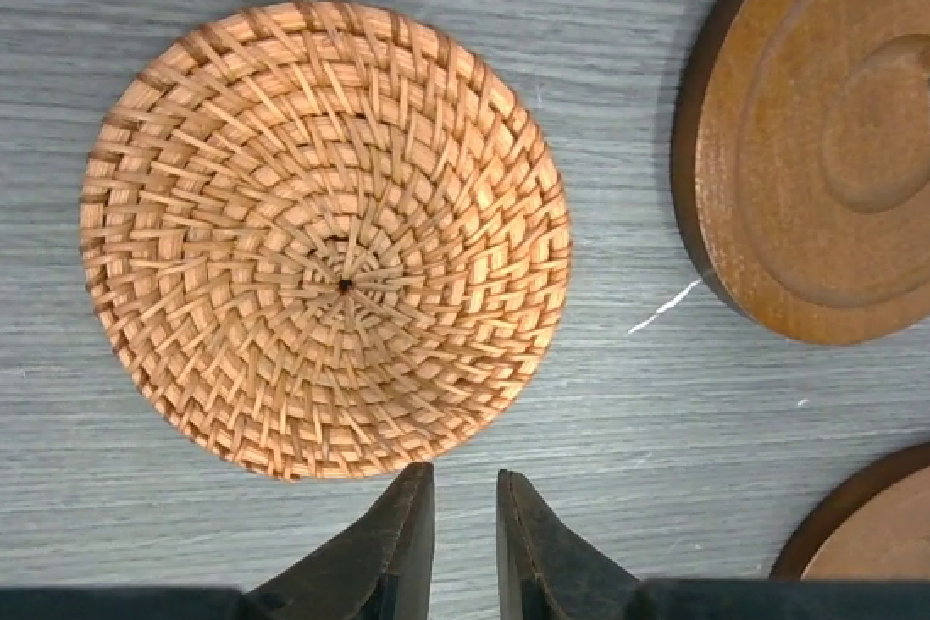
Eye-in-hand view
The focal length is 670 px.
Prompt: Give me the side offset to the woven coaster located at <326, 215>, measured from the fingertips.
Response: 1.1 inches to the left.

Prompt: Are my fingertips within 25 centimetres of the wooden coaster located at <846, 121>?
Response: Yep.

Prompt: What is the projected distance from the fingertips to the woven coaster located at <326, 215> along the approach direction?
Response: 1.5 inches.

